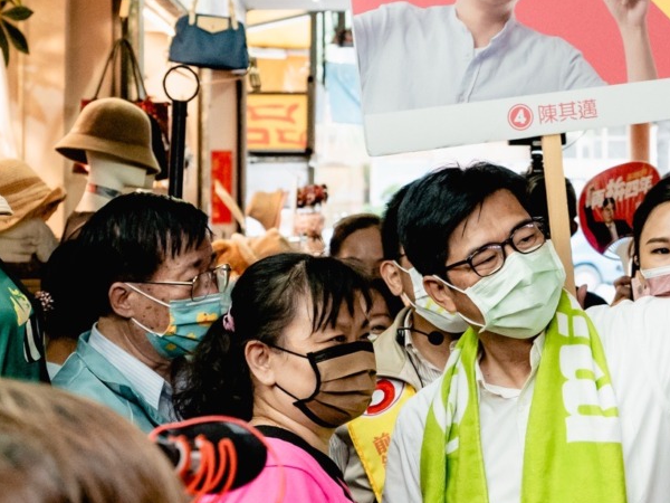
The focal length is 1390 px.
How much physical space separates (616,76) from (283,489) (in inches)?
59.0

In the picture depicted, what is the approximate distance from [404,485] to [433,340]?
0.98m

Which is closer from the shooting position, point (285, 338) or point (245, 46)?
point (285, 338)

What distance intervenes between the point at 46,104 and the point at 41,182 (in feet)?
9.61

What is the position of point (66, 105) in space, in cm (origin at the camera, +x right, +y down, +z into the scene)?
(-146, -79, 802)

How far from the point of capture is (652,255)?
279cm

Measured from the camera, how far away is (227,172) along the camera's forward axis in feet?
38.3

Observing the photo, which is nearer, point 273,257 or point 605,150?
point 273,257

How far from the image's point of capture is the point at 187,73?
6456 mm

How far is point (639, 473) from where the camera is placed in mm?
2216

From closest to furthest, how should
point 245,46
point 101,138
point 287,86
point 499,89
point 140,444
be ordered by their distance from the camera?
point 140,444 → point 499,89 → point 101,138 → point 245,46 → point 287,86

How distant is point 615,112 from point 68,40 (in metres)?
5.62

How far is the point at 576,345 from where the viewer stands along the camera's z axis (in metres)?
2.33

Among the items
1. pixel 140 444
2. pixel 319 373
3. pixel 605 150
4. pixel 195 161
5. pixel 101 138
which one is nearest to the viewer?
pixel 140 444

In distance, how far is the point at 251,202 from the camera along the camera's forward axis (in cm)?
1052

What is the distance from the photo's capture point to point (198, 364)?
7.97ft

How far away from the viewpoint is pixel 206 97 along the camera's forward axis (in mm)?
9923

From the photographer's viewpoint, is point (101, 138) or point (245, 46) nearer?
point (101, 138)

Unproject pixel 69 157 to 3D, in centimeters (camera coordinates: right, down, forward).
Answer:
(-102, -36, 566)

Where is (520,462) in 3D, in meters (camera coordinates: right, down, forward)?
(0.31, 0.35, 2.31)

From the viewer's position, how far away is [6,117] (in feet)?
24.0

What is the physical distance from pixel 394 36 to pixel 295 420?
98 cm

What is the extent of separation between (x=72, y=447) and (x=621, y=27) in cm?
206
